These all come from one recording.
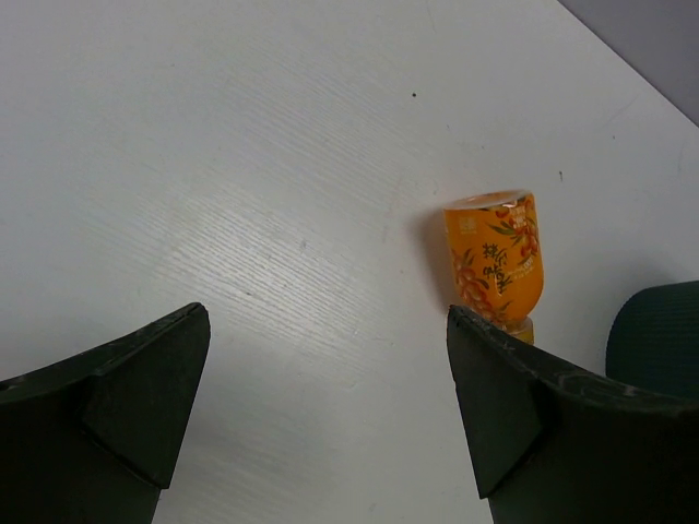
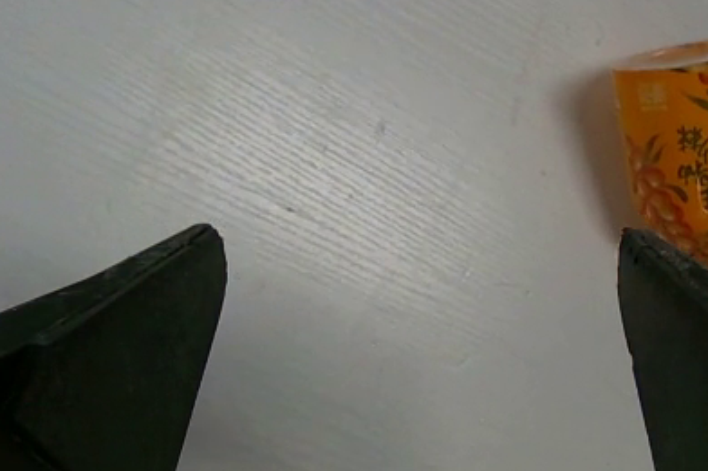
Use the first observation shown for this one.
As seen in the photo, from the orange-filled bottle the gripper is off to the left.
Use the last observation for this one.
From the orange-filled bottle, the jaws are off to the left as seen in the photo.
